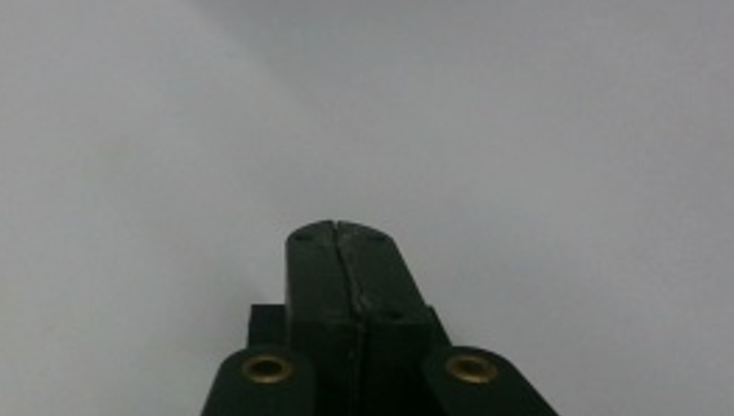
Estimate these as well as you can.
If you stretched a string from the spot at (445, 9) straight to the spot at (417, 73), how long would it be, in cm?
I get 2.7 cm.
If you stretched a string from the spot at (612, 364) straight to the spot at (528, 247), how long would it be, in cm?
I get 2.9 cm.
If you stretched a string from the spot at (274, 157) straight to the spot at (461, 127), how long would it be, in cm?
I get 4.8 cm.
